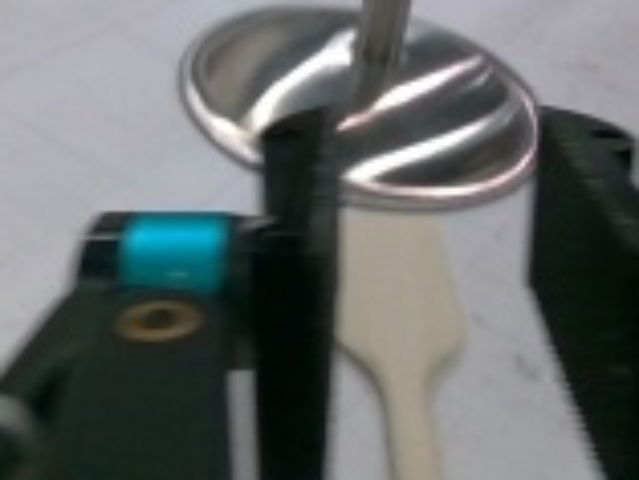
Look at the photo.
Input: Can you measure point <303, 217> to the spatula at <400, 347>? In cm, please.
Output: 17.7
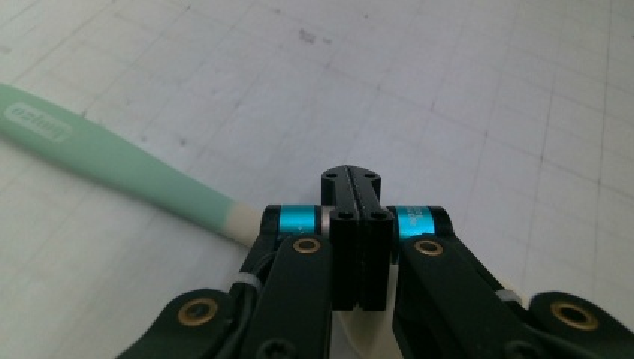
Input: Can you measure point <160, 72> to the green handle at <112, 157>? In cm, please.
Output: 4.1
